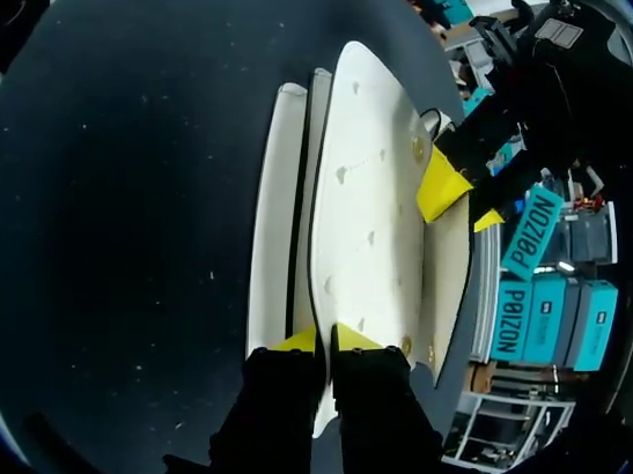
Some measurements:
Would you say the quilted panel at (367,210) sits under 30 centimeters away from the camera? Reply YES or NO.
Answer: YES
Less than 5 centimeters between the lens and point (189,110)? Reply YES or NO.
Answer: NO
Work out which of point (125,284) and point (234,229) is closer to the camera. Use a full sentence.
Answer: Between point (125,284) and point (234,229), the one more in the foreground is point (125,284).
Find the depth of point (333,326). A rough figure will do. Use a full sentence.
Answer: The distance between the lens and point (333,326) is 10 centimeters.
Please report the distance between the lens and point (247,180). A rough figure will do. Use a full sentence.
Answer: The z-distance from the camera to point (247,180) is 12 centimeters.
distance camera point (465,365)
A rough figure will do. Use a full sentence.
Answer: Point (465,365) is at a depth of 43 centimeters.
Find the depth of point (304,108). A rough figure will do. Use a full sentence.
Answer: The camera sees point (304,108) at a depth of 15 centimeters.
